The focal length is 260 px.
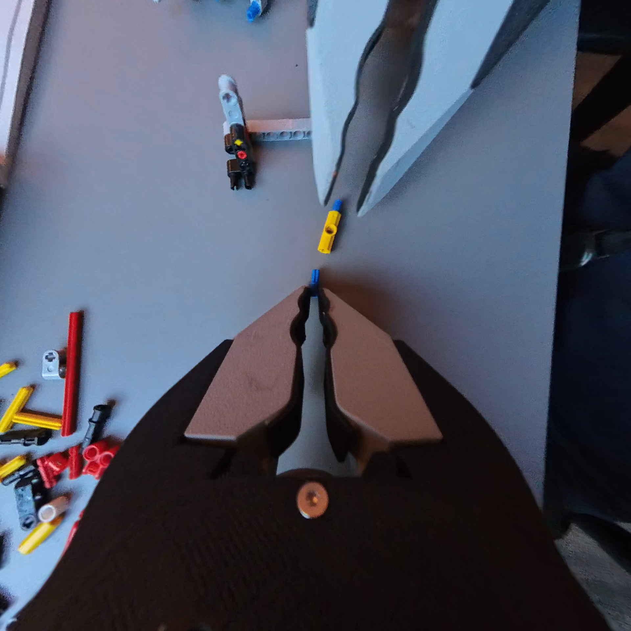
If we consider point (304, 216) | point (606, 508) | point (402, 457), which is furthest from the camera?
point (606, 508)

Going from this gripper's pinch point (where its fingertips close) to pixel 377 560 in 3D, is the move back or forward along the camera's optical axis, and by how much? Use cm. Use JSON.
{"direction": "back", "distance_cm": 11.0}

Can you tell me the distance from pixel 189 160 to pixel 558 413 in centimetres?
35.6

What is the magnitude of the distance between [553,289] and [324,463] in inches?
6.89

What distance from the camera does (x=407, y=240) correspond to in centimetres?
16.3

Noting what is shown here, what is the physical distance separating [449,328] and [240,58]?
0.698 feet

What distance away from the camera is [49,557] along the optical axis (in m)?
0.132

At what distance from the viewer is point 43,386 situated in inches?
5.51

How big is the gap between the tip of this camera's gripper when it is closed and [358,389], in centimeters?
8.5

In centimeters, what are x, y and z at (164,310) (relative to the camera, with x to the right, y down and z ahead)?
(-8.5, -0.3, 14.8)

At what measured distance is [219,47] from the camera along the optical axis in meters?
0.167

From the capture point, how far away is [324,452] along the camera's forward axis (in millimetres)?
146

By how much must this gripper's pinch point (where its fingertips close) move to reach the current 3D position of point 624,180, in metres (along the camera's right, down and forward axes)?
(0.234, -0.087, 0.048)

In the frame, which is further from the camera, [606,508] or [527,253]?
[606,508]

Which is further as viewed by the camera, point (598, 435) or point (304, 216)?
point (598, 435)

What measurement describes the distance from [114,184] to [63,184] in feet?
0.089

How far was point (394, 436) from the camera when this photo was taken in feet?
0.212

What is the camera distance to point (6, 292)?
14.3 cm

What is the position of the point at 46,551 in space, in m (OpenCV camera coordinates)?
(-0.134, 0.118, 0.132)

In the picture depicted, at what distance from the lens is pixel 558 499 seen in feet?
0.874

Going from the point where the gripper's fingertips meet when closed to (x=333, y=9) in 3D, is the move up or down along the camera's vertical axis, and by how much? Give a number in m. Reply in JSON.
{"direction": "up", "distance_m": 0.094}

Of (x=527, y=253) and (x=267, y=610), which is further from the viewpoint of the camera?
(x=527, y=253)

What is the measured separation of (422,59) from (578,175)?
0.994ft

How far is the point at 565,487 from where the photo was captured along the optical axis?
0.862 ft

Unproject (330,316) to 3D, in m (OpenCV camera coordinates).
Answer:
(0.006, 0.001, 0.107)

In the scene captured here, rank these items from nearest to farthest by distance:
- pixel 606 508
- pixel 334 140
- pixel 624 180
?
pixel 334 140, pixel 624 180, pixel 606 508

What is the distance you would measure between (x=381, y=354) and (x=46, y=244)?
18.9cm
